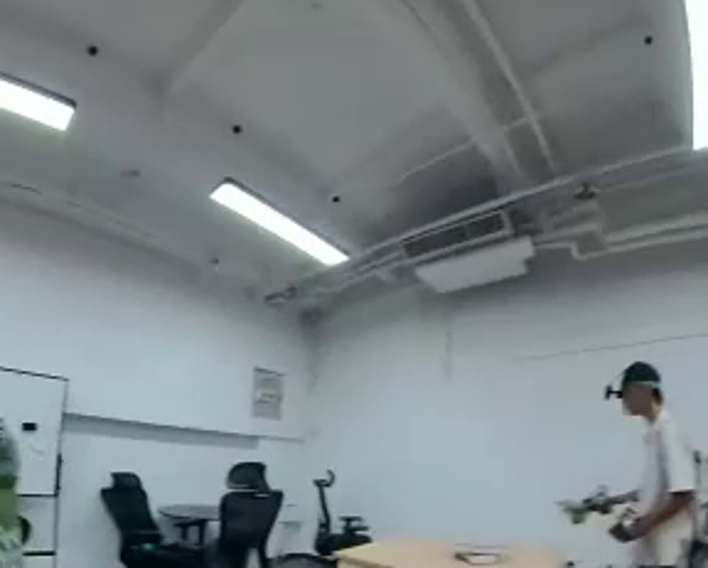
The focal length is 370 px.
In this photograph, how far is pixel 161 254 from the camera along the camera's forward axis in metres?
3.490

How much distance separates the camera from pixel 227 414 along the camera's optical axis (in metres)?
3.520

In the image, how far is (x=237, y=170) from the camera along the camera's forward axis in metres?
3.024

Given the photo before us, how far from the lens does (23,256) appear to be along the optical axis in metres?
2.423

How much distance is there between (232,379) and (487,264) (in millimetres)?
2735

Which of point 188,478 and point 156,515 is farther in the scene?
point 188,478

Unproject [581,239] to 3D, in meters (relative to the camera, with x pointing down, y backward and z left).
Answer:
(-0.429, -2.902, -1.801)

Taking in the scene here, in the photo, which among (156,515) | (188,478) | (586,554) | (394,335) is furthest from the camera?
(394,335)

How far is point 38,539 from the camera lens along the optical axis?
5.518 ft

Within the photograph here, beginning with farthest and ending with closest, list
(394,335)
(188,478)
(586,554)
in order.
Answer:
(394,335), (188,478), (586,554)

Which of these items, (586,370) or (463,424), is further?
(463,424)

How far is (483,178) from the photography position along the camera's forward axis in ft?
10.845

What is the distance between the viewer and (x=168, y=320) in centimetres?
332.2

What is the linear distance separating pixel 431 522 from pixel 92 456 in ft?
10.389

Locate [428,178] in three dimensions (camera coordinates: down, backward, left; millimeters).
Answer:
(-910, -3306, -638)

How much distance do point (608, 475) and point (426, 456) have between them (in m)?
1.623

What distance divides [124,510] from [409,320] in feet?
10.983

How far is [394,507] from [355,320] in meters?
2.211

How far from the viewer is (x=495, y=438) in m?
3.032

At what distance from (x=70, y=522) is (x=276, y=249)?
3.256 m

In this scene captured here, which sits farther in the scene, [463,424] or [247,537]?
[463,424]

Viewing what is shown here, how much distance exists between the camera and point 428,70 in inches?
90.08

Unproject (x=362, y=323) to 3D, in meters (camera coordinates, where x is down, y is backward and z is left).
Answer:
(0.455, -4.434, -0.106)
